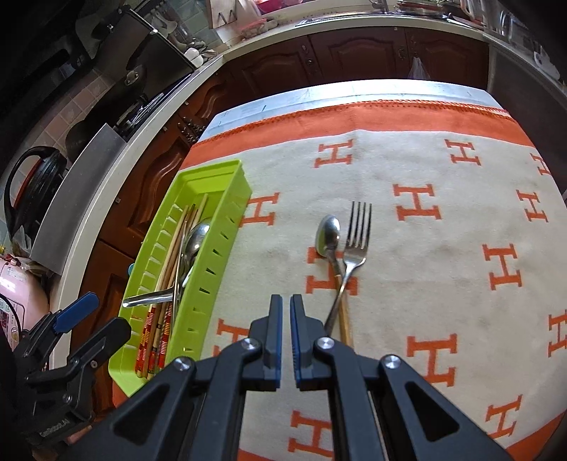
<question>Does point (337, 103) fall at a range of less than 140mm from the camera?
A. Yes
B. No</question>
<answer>B</answer>
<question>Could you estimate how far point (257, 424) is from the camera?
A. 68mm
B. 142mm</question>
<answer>B</answer>
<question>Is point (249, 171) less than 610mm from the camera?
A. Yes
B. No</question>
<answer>A</answer>
